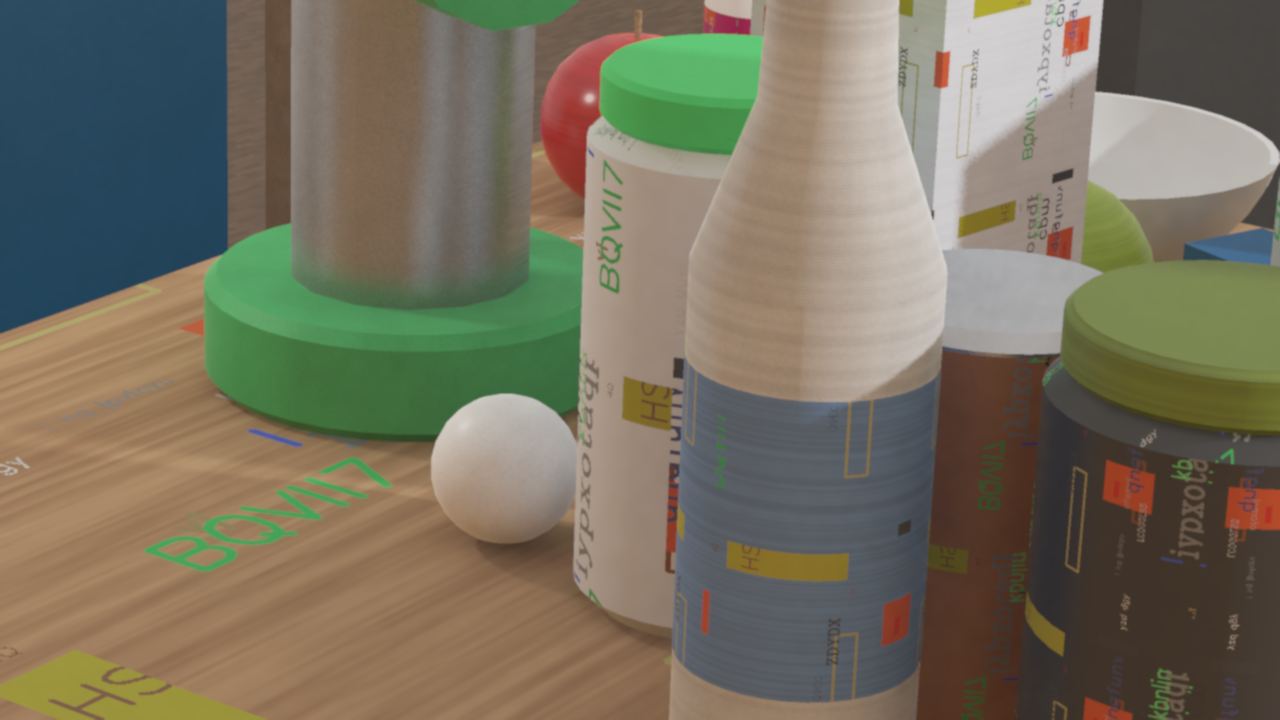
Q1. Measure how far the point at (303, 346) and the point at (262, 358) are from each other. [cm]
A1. 2

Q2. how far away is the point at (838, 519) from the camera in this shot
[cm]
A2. 79

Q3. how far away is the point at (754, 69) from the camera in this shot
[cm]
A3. 90

